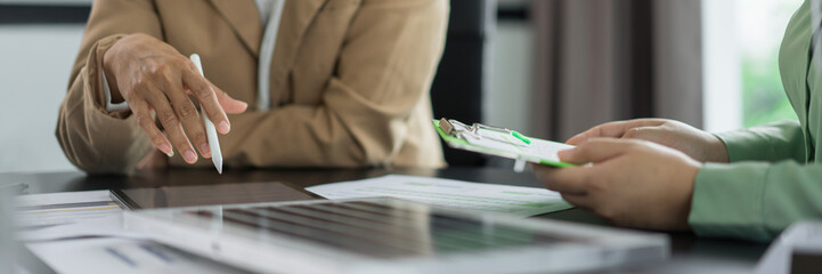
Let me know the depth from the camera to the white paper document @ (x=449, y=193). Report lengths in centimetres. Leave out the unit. 133.7
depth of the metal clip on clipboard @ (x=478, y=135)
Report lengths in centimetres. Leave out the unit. 109.7
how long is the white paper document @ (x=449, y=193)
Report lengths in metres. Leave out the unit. 0.317
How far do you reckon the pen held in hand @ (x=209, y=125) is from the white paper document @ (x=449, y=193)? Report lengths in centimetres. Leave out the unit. 30.2
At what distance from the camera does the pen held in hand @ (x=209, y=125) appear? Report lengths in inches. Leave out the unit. 53.2
